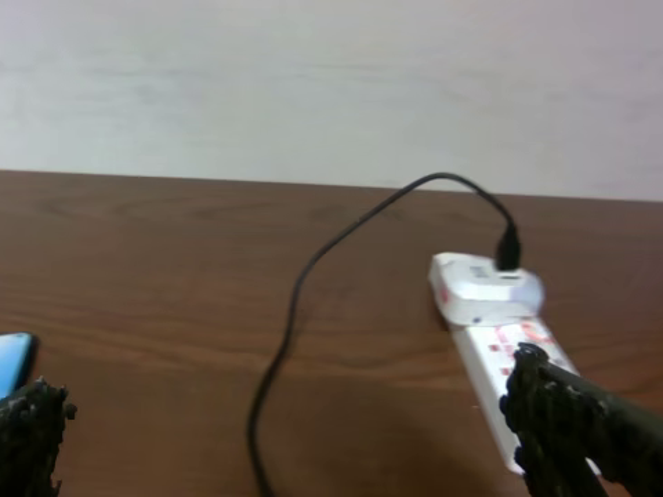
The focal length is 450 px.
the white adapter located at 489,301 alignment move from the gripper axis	right: 156 millimeters and down: 95 millimeters
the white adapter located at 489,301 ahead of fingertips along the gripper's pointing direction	199 millimeters
